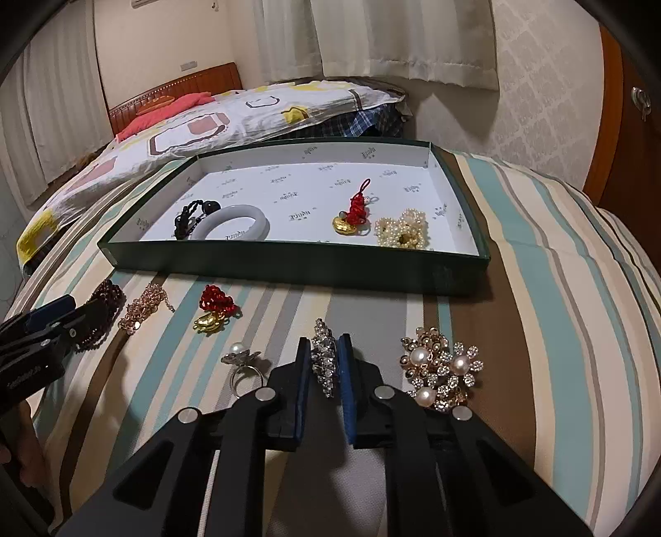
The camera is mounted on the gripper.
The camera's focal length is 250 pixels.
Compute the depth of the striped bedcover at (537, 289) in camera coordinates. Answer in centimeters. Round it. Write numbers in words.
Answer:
Fourteen centimetres
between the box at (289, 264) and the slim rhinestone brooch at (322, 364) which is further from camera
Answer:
The box
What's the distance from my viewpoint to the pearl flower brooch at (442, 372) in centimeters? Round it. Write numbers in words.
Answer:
Ten centimetres
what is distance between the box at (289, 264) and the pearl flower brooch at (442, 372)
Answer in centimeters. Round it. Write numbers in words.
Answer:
Ten centimetres
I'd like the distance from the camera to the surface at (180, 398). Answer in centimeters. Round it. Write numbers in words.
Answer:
Eleven centimetres
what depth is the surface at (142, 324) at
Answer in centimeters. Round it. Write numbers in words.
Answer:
Fifteen centimetres
